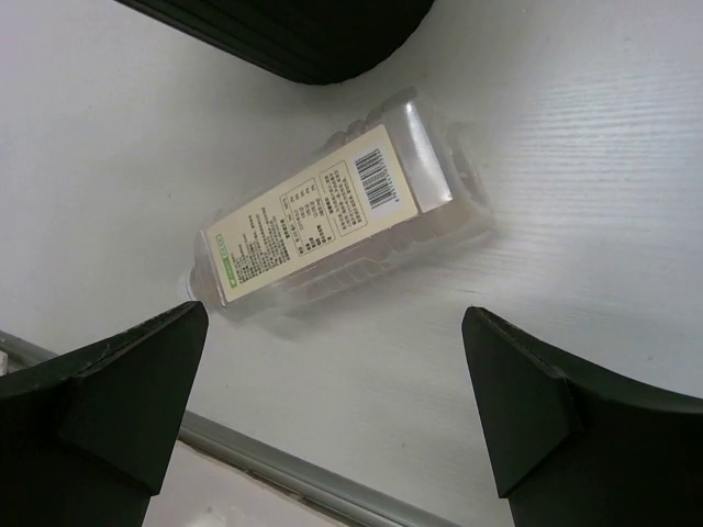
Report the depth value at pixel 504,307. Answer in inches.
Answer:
about 10.7 in
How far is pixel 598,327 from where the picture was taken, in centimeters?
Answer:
about 24.6 cm
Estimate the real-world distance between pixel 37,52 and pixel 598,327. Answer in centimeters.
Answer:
about 68.7 cm
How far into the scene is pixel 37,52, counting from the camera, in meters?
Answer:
about 0.539 m
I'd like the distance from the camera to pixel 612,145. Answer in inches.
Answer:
about 9.5 in
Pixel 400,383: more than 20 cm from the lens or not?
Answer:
yes
